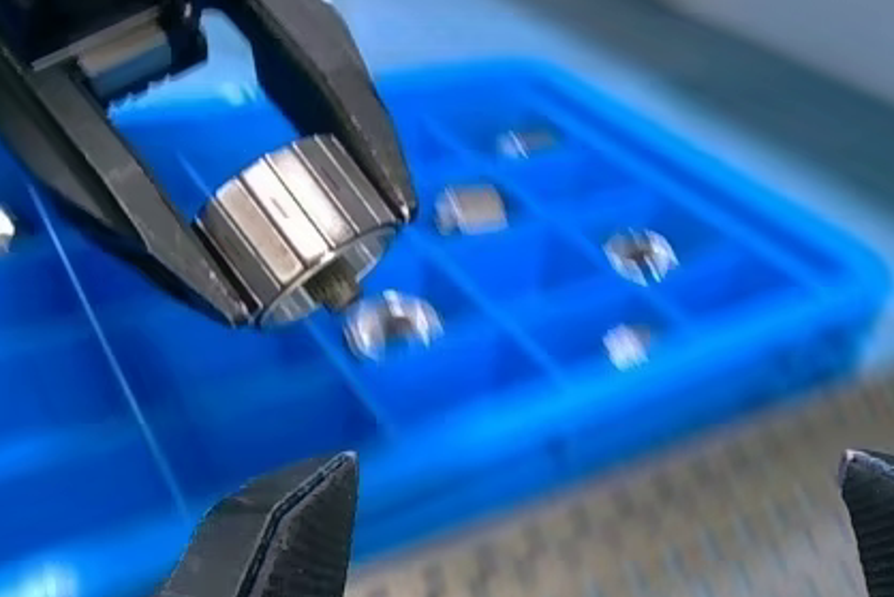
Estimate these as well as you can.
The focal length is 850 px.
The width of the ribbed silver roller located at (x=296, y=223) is 3 cm.
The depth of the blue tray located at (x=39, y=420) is 24 cm.
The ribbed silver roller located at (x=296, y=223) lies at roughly 14 cm from the camera.
